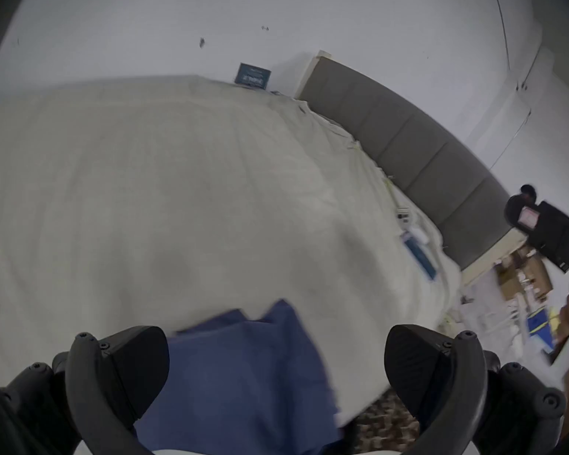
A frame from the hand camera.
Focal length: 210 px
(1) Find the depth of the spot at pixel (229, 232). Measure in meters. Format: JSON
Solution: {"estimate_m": 0.31}
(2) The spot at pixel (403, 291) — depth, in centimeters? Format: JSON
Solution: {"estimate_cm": 38}
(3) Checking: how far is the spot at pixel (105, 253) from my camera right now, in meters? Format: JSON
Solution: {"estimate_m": 0.20}
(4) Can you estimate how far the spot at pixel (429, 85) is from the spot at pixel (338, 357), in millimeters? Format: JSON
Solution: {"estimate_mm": 2295}
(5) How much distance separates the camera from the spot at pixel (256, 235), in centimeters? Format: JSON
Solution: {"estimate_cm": 32}
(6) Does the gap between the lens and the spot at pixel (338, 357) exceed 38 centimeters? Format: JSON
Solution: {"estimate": false}
